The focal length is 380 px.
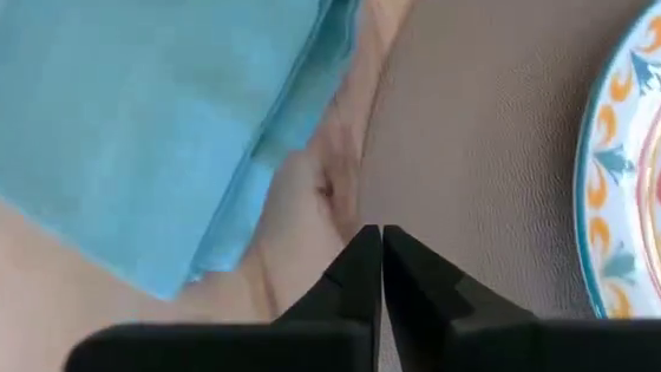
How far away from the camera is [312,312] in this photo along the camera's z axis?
6.0 centimetres

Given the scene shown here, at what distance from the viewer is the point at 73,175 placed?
0.425ft

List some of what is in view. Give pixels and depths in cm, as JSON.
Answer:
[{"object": "placemat", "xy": [485, 135], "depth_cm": 14.0}]

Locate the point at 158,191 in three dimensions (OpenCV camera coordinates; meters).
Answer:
(-0.056, 0.002, 0.127)

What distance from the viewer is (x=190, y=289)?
5.44 inches

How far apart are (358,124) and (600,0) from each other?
0.366ft

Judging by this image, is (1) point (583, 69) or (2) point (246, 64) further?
(1) point (583, 69)

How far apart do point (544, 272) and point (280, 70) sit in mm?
116

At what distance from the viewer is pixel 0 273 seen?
0.465 feet

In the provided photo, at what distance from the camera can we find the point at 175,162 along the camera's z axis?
0.13 m

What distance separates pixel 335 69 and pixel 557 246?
0.10 m

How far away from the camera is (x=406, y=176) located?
0.14 metres

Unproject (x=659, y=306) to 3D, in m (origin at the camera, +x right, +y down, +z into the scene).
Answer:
(0.114, 0.042, 0.127)

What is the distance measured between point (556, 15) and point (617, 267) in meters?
0.10

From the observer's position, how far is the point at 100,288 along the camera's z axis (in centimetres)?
14.0

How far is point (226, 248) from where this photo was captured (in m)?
0.13

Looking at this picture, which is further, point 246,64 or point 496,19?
point 496,19
